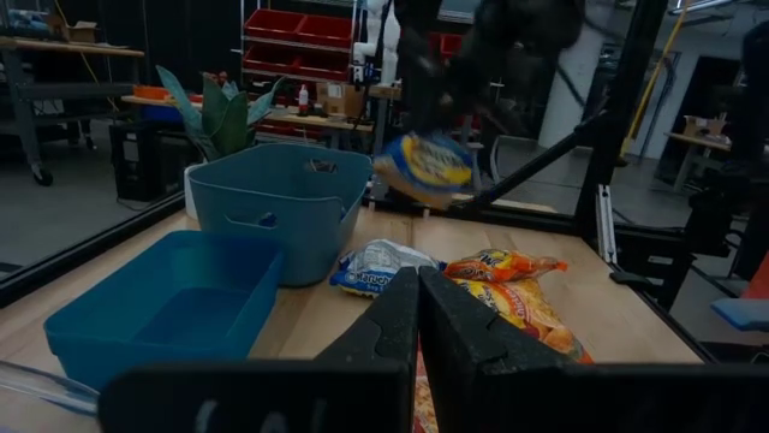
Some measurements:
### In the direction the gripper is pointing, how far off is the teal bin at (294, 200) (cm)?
29.7 centimeters.

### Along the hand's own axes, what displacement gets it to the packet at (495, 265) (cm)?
Right: 12.1 centimeters, then down: 16.0 centimeters, then forward: 33.3 centimeters.

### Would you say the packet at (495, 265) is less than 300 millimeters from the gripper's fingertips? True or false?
False.

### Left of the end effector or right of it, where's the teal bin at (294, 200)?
Left.

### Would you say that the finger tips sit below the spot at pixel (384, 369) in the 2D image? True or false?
False.

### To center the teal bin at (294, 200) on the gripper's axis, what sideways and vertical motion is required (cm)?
Left: 10.9 centimeters, then down: 6.6 centimeters.

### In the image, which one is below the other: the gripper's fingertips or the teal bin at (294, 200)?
The gripper's fingertips.

